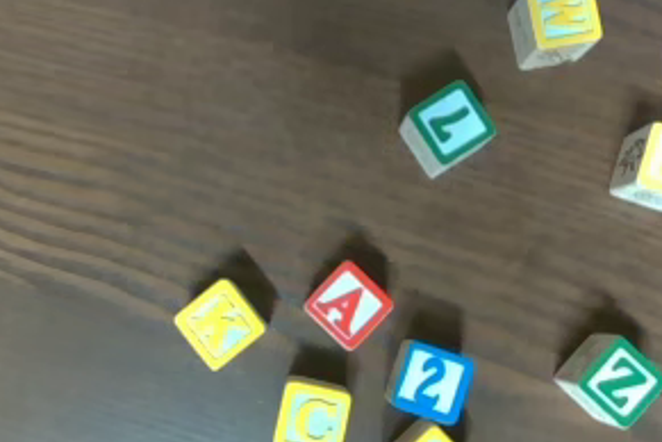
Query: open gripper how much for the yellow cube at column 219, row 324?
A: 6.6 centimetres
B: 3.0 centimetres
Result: B
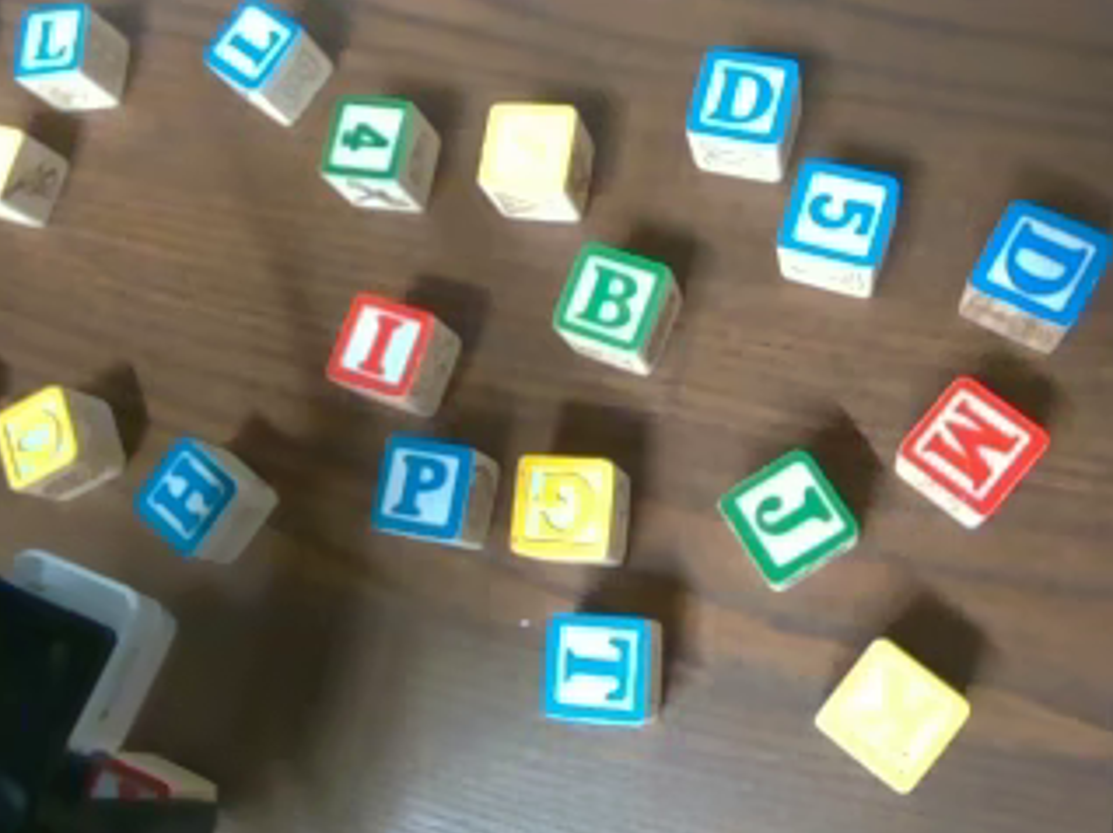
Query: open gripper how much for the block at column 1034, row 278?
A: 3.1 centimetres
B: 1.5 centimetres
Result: A
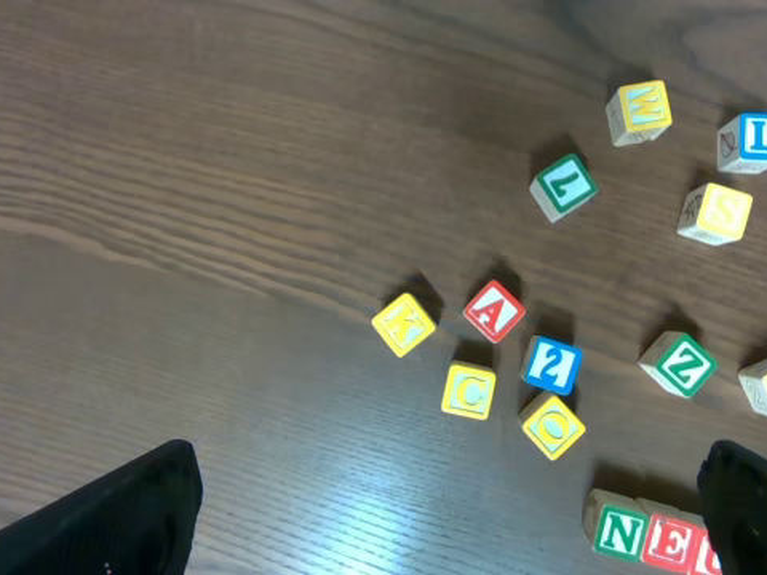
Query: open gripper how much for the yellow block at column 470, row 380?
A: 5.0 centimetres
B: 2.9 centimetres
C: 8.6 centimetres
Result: B
